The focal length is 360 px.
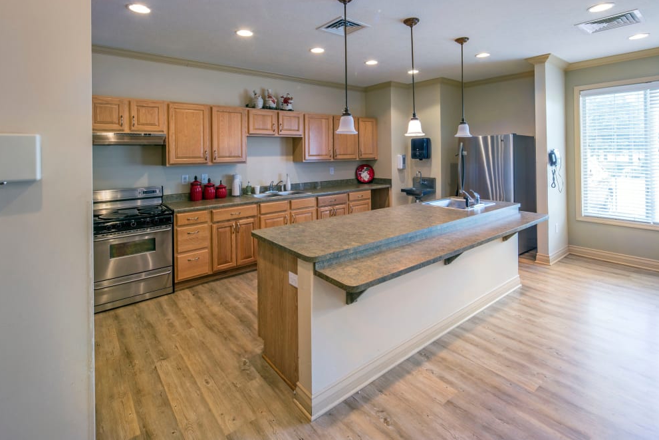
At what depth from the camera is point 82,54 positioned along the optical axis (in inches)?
46.8

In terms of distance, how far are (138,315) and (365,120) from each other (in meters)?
4.31

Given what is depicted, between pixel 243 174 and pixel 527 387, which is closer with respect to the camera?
pixel 527 387

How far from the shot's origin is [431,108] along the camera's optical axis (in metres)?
5.72

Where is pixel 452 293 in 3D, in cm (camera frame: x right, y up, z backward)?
(103, -62, -303)

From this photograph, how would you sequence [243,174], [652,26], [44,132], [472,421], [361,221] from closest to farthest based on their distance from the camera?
[44,132], [472,421], [361,221], [652,26], [243,174]

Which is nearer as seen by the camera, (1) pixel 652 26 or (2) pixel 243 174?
(1) pixel 652 26

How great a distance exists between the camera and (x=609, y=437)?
188 cm

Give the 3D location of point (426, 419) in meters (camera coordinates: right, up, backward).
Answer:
(0.54, -1.10, -2.01)

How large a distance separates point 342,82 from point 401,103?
101 cm

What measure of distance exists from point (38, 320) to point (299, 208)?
379 cm

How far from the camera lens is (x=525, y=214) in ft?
12.2

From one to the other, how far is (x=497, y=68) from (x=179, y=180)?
447 centimetres

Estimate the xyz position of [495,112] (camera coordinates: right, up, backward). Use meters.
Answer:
(2.57, 1.67, -5.63)

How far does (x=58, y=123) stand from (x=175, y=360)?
1.98 meters

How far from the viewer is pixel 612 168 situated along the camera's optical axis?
15.3ft

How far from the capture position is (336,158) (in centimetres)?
569

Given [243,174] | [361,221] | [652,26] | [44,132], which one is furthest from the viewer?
[243,174]

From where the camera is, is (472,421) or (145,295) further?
(145,295)

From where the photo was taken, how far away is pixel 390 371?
246 cm

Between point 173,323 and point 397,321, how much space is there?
196cm

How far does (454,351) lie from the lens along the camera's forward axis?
106 inches

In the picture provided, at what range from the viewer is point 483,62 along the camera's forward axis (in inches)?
186
